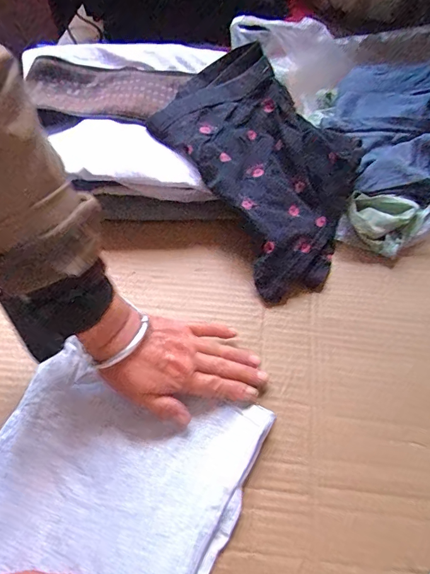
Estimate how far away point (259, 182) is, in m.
0.459
